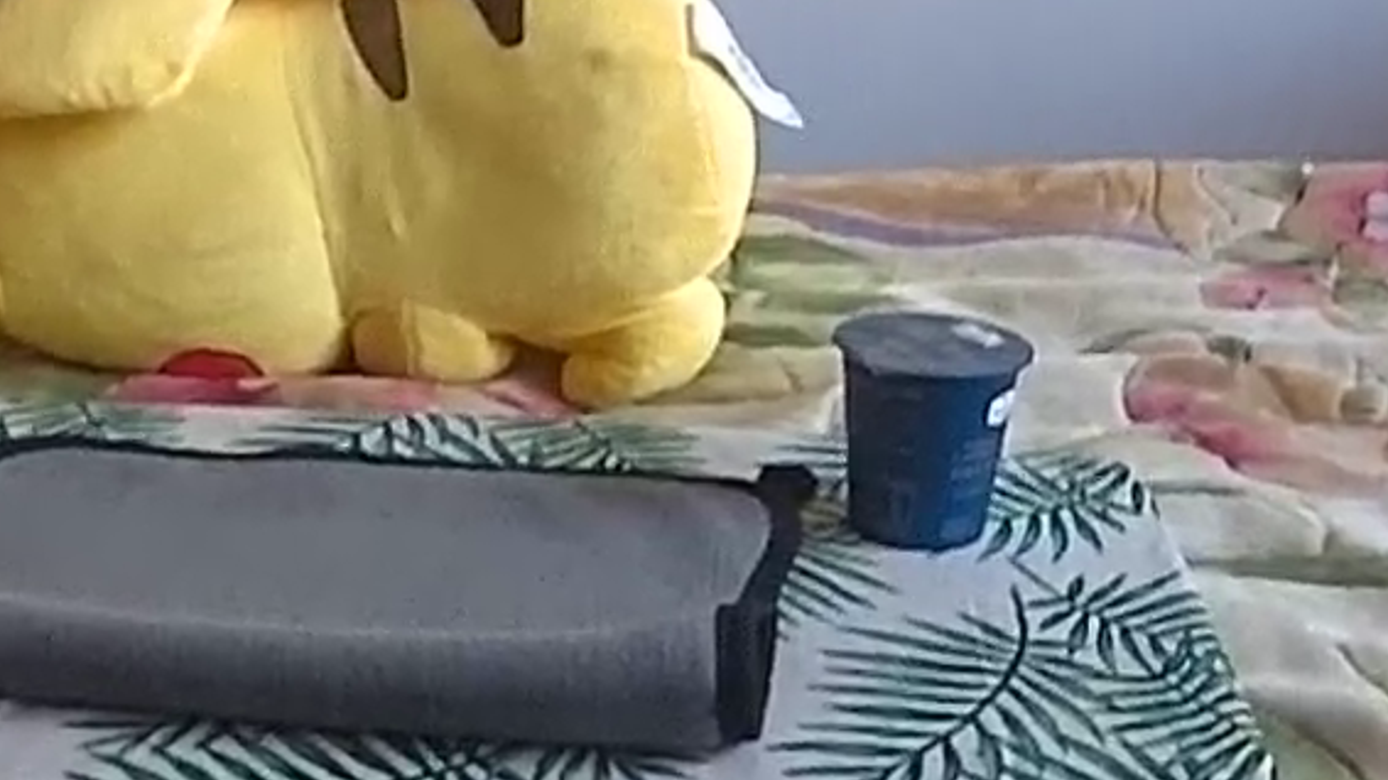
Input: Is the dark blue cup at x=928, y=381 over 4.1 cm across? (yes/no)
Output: Yes
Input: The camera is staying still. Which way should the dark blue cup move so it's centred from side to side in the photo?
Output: Left
